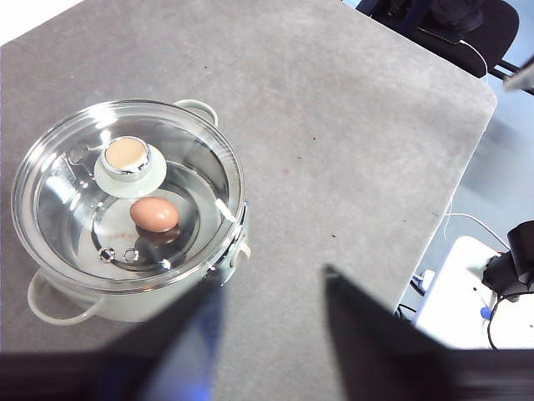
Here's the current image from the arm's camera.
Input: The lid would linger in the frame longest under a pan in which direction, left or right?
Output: Left
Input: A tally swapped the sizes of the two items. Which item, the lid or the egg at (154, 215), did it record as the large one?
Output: The egg
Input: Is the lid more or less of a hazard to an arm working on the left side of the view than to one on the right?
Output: More
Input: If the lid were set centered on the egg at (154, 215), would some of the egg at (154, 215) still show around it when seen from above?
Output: No
